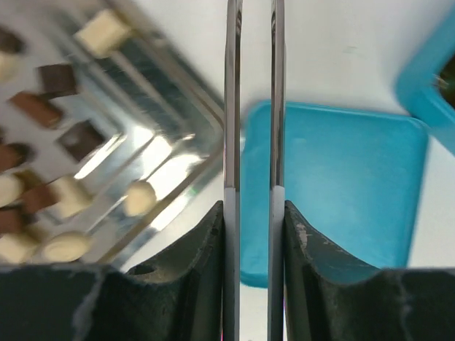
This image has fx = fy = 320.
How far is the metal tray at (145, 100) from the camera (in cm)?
28.9
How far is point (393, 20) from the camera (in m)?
0.302
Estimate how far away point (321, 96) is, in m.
0.305
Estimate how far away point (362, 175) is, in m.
0.318
